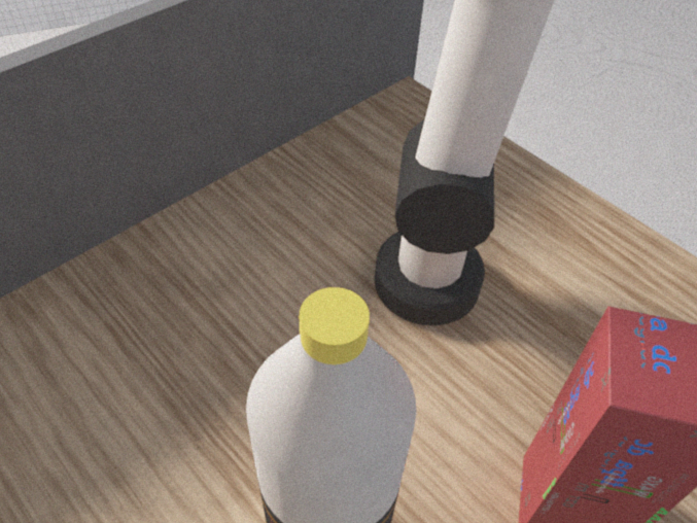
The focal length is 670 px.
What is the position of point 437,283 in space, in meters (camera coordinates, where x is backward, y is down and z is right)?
(-0.643, 0.021, 0.085)

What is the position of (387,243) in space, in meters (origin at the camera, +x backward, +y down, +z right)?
(-0.684, -0.018, 0.040)

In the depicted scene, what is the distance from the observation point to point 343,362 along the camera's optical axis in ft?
0.944

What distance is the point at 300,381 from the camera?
30.2 cm

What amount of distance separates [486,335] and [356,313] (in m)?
0.397

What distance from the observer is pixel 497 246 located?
0.733 m

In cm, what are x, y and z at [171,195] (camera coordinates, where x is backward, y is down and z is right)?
(-74.8, -7.4, -19.8)

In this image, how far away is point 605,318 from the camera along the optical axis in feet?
1.333

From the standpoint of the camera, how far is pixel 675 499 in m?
0.423

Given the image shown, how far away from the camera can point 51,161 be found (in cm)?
61.5

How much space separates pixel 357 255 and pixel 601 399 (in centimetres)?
37.4

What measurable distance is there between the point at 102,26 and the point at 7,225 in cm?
20.5

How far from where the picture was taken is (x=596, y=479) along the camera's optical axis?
1.403 ft

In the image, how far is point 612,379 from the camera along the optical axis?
37.3 centimetres

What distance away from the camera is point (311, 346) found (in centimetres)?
28.3
